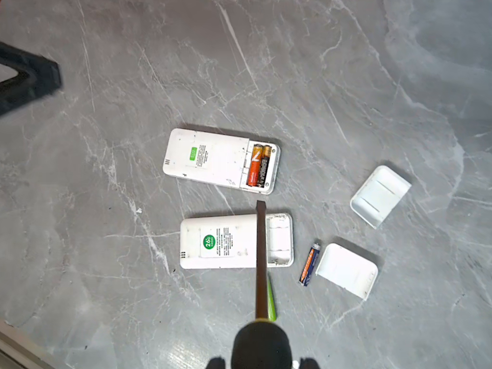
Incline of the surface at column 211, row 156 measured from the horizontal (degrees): 1
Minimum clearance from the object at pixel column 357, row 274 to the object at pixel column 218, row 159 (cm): 8.2
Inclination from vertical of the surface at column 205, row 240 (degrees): 89
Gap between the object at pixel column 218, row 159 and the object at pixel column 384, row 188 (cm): 8.7
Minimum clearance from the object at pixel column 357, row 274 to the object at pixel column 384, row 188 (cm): 3.2
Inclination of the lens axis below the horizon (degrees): 69
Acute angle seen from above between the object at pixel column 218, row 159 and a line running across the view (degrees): 13
